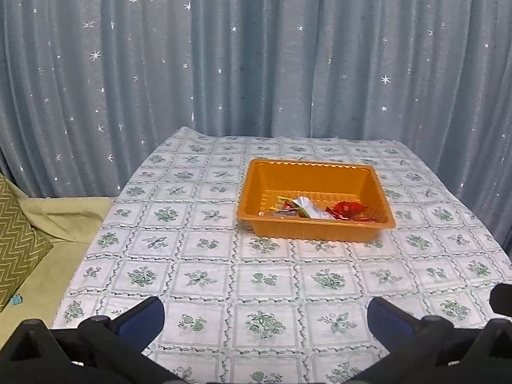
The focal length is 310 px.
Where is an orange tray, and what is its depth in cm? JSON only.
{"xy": [326, 183], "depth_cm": 67.1}
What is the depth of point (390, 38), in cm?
80.0
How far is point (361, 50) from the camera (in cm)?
87.0
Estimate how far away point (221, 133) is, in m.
1.02
